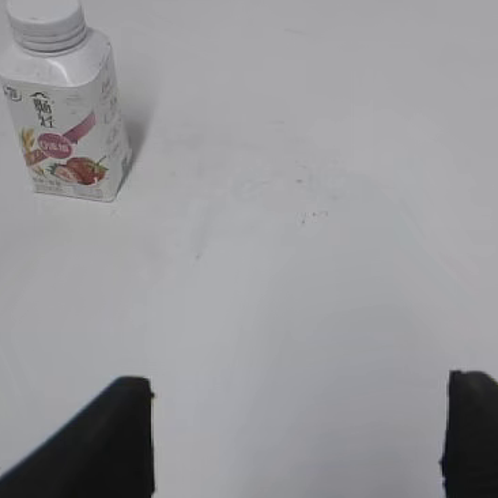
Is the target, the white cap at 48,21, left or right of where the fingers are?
left

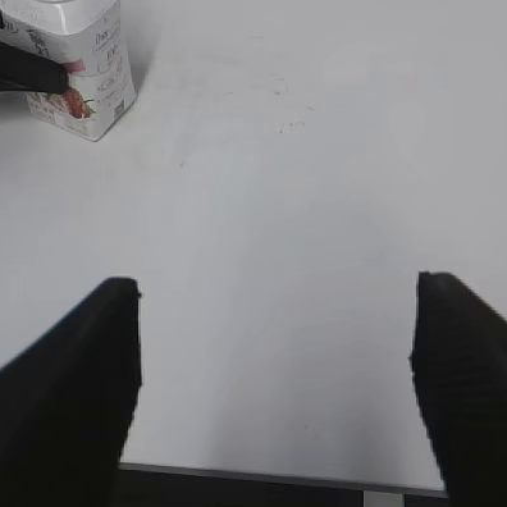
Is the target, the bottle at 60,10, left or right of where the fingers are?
left

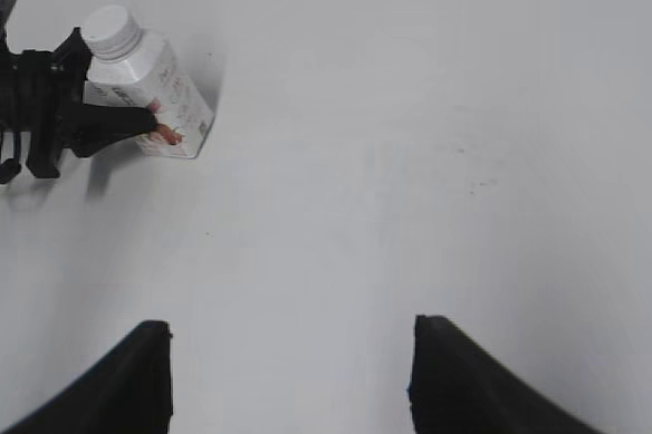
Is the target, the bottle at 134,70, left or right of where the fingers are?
left

